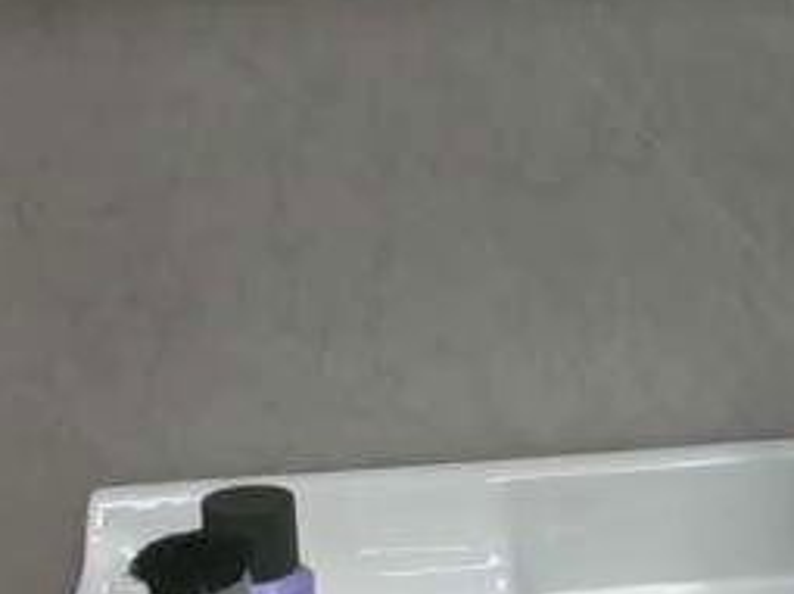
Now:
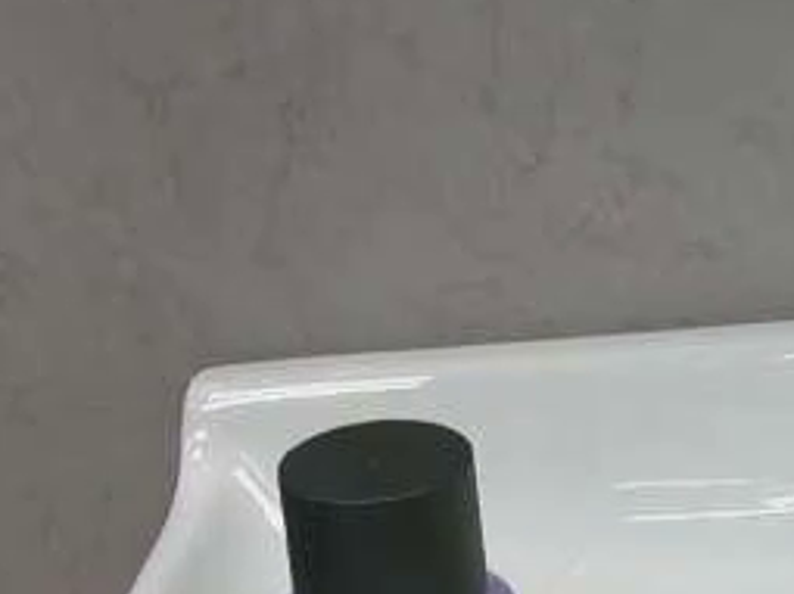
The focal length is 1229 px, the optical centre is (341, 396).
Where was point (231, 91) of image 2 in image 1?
[127, 311]
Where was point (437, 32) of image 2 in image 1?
[258, 282]
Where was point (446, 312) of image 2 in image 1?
[259, 454]
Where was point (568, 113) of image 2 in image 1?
[336, 333]
